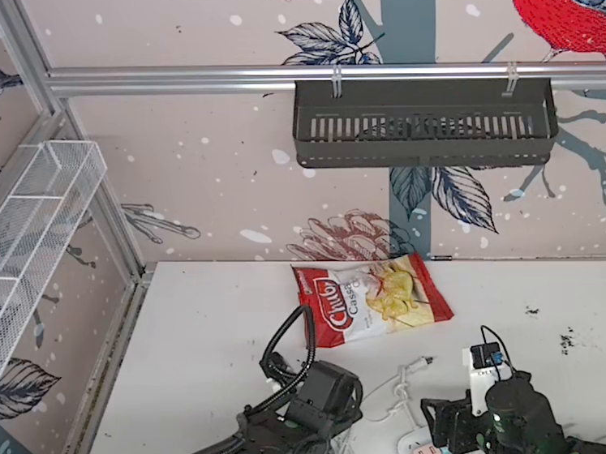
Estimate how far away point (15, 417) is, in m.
0.90
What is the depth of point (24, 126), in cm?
94.6
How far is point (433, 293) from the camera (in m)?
1.16
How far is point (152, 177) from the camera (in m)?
1.12
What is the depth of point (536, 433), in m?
0.65
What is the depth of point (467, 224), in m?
1.22
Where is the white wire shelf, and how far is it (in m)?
(51, 190), 0.920 m
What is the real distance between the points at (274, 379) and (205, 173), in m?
0.50
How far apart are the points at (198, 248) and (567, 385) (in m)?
0.79
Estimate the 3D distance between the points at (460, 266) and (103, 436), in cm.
74.1
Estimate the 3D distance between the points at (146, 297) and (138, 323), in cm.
7.2
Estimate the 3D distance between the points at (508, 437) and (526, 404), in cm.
4.8
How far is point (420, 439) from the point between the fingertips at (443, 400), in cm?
11.1
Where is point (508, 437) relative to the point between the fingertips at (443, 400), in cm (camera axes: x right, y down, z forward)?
5.5, 1.4, -19.5
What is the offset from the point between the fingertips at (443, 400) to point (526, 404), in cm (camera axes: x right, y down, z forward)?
7.2, -2.7, -21.5
